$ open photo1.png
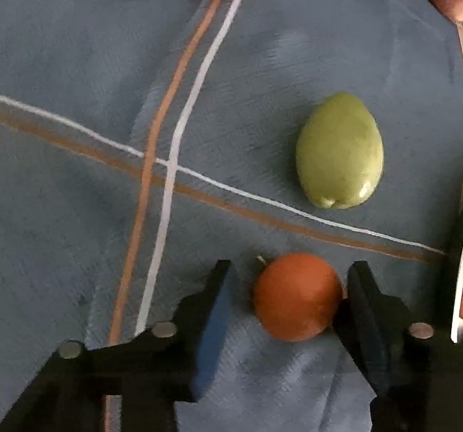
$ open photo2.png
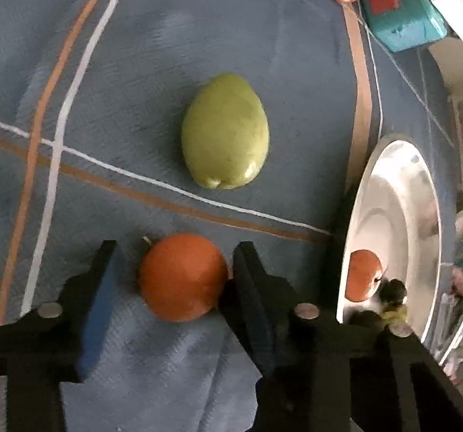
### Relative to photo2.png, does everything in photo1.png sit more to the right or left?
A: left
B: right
B: right

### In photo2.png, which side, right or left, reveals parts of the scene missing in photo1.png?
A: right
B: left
A: right

